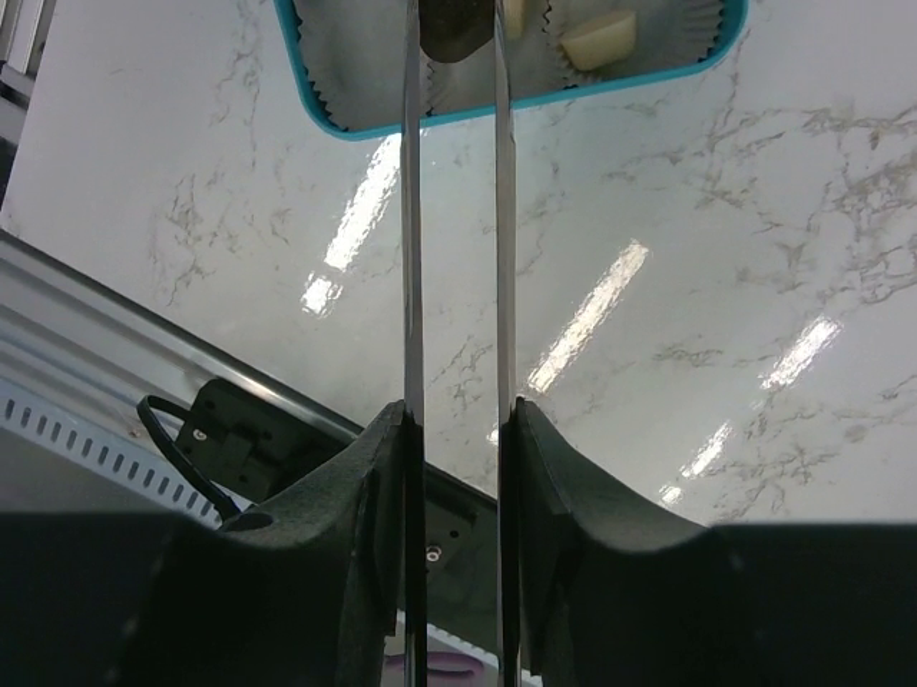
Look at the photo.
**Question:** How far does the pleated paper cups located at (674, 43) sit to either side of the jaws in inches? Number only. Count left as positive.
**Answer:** -3.9

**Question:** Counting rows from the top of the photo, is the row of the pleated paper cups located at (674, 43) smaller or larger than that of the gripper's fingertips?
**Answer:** smaller

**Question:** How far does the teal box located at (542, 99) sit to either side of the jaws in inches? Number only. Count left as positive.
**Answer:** -1.3

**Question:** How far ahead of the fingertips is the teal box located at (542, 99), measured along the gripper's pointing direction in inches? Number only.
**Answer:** 5.6

